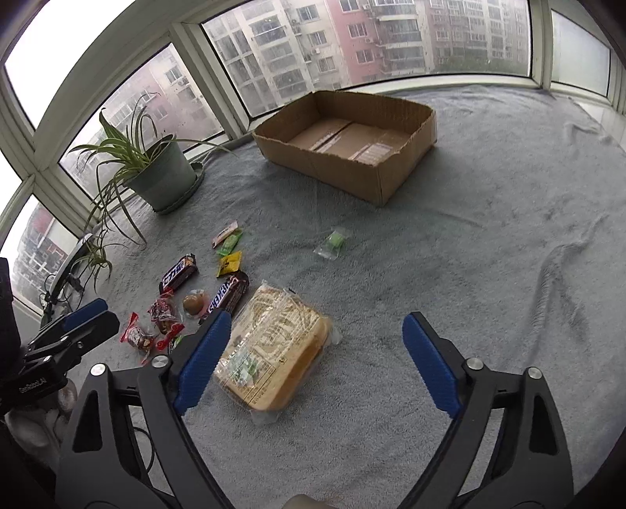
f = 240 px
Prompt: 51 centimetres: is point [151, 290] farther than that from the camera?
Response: no

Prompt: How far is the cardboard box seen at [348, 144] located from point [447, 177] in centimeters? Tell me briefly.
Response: Approximately 16.5 centimetres.

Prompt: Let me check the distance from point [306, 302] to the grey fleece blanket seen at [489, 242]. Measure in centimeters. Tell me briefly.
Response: Roughly 20.5 centimetres.

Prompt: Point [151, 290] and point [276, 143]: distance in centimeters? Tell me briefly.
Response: It comes to 30.6 centimetres.

